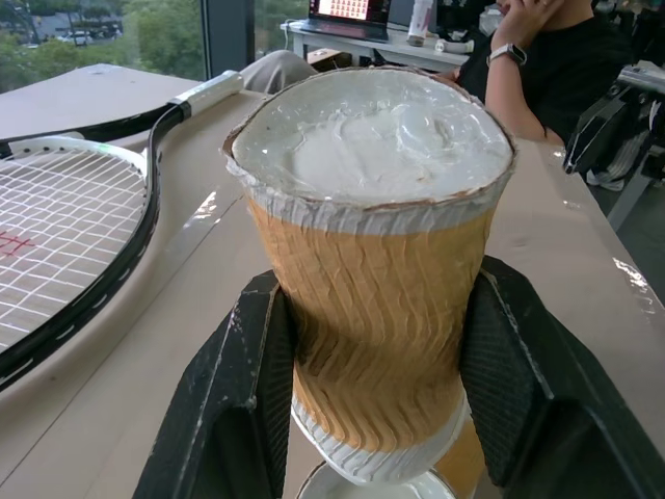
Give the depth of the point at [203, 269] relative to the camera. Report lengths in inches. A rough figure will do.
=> 12 in
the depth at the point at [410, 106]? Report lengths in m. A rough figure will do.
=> 0.09 m
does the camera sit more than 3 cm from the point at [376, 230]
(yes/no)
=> yes
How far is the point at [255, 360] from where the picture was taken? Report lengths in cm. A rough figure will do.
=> 6 cm
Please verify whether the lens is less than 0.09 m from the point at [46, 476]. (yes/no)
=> no
